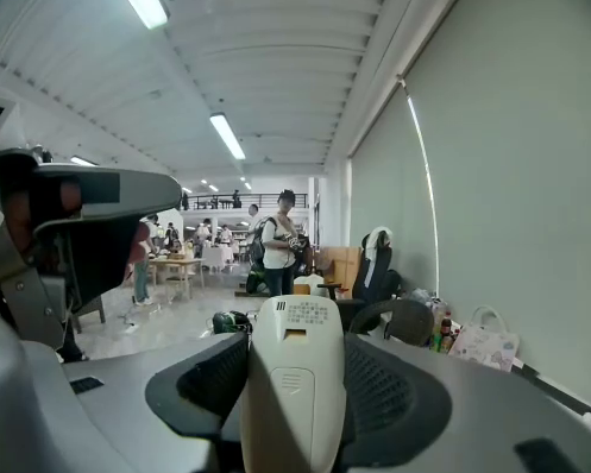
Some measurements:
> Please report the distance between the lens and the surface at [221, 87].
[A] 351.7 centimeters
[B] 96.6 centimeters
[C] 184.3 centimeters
[C]
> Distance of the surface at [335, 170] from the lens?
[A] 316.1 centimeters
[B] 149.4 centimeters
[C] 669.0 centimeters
[A]
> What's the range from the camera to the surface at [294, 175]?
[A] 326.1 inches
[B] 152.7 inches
[B]
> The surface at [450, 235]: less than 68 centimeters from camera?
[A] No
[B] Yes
[A]
